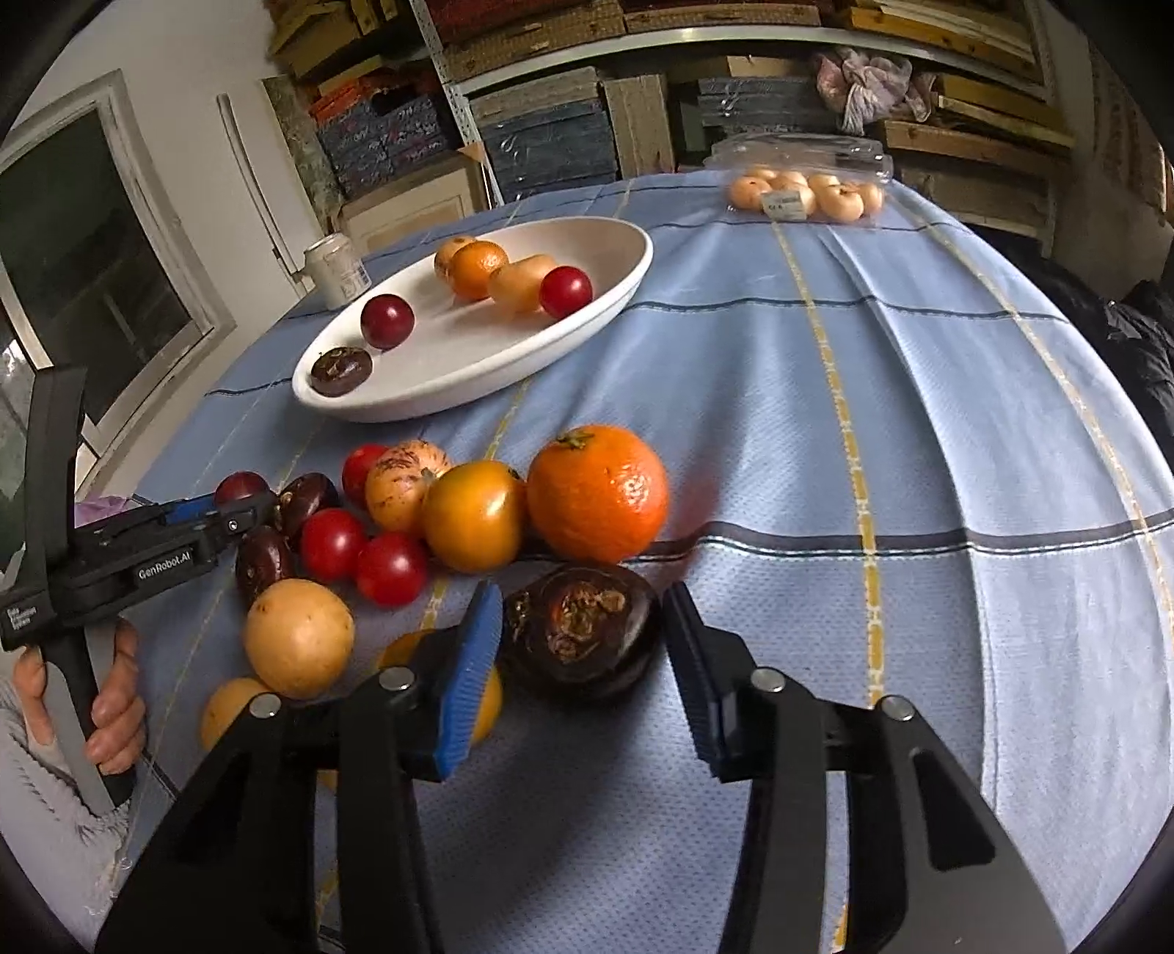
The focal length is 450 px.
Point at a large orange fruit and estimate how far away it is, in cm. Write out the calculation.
Pixel: (596, 485)
Edges: (527, 493), (669, 493)
Span in the image = 669 - 527 = 142 px
Real span ~ 4.4 cm
Depth = focal length * real span / span in the image = 450 * 4.4 / 142 = 13.9 cm
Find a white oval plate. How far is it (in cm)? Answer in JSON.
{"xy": [462, 352], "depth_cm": 26.5}
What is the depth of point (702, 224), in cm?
34.0
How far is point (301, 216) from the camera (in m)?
1.17
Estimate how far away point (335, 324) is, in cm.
31.0
